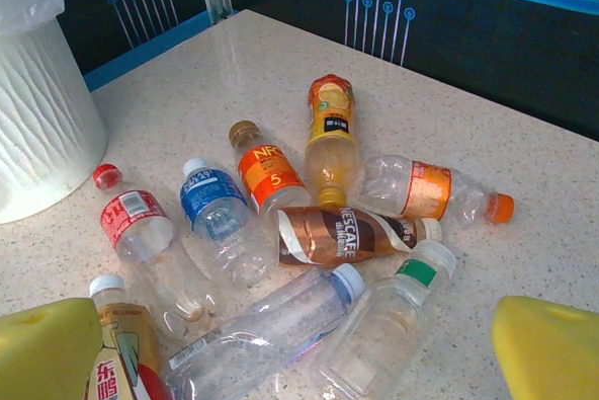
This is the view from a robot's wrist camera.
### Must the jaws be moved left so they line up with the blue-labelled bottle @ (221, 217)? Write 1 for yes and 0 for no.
1

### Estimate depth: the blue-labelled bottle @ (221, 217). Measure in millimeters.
386 mm.

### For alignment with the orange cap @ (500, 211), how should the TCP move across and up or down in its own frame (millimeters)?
Right by 213 mm, down by 143 mm.

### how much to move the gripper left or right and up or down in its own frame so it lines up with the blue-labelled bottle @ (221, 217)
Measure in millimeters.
Left by 69 mm, down by 140 mm.

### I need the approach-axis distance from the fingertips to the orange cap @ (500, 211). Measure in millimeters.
275 mm.

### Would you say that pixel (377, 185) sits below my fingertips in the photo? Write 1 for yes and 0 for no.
0.

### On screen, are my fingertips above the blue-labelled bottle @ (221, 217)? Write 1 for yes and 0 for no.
0.

